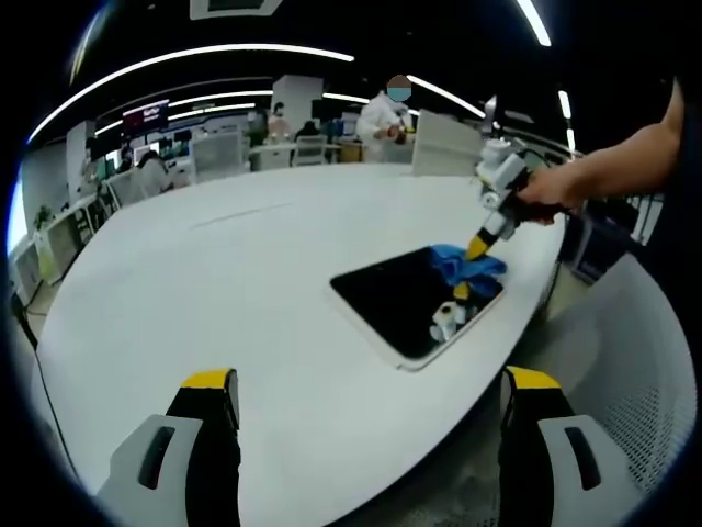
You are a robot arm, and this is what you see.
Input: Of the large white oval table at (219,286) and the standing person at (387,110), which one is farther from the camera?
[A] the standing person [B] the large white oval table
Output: A
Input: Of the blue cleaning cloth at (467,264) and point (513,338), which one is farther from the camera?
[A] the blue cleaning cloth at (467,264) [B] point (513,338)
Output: A
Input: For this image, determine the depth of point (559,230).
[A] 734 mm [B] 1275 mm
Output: A
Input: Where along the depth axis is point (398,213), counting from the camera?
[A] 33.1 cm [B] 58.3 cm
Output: B
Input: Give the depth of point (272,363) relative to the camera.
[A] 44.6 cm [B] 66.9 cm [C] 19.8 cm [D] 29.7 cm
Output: C
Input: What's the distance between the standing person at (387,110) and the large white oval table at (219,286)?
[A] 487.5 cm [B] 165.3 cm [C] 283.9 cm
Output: B
